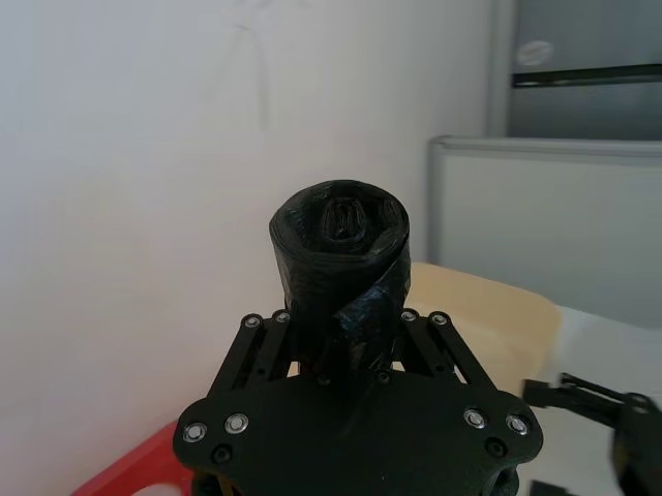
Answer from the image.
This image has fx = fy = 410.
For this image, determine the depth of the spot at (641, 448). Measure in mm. 229
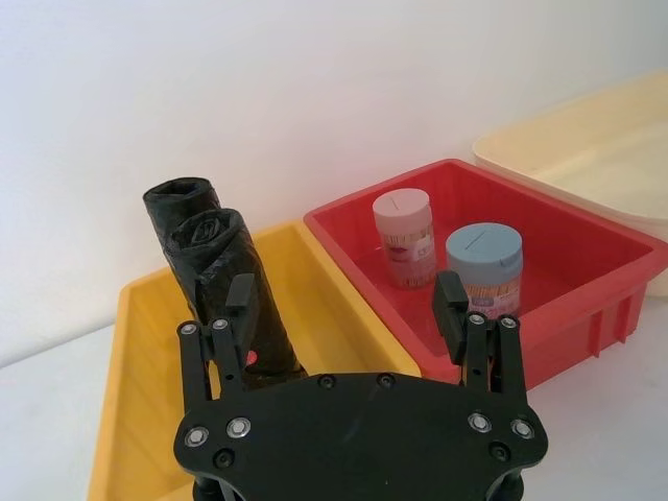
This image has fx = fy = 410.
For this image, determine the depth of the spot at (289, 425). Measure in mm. 103
